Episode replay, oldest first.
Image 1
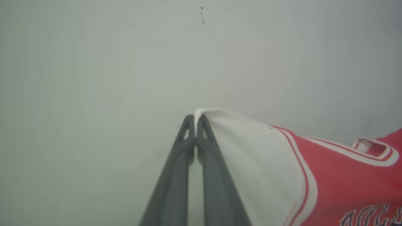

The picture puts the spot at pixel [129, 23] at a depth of 14.6 inches.
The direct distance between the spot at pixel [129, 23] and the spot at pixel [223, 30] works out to 9.5 inches.
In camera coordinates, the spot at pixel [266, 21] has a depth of 17.2 inches.
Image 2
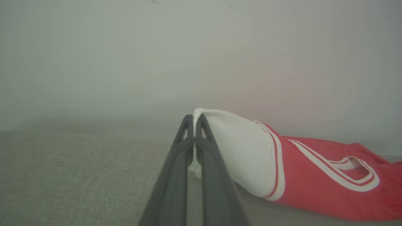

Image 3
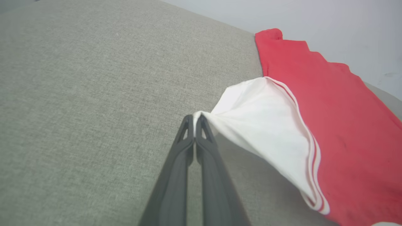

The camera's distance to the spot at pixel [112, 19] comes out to 9.8 inches.
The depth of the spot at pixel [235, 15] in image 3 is 21.3 inches.
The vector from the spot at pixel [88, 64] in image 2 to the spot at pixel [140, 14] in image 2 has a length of 5.6 inches.
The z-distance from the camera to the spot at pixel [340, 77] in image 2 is 12.2 inches.
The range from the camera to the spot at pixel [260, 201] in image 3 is 5.4 inches.
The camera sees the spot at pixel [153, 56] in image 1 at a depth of 15.3 inches.
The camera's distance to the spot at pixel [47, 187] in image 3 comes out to 4.2 inches.
